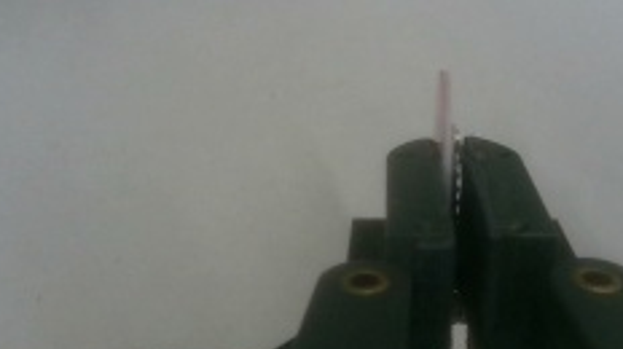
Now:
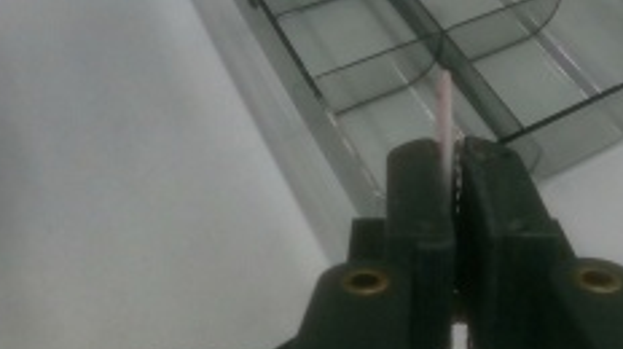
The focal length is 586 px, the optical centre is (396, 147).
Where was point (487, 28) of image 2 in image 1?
out of view
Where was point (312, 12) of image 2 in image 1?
out of view
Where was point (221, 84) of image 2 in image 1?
out of view
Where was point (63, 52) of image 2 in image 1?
out of view
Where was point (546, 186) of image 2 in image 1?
out of view
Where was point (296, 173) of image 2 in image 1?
out of view
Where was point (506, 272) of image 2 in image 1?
on the gripper
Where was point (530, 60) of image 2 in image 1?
out of view
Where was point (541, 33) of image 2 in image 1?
out of view
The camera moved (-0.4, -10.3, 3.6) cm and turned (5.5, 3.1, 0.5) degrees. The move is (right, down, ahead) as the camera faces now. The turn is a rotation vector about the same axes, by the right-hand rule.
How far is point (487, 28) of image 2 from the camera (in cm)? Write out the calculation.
Match in image 1: out of view, so can't triangulate
Estimated depth ≈ 23.2 cm
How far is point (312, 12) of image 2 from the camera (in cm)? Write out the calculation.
Match in image 1: out of view, so can't triangulate
Estimated depth ≈ 25.7 cm
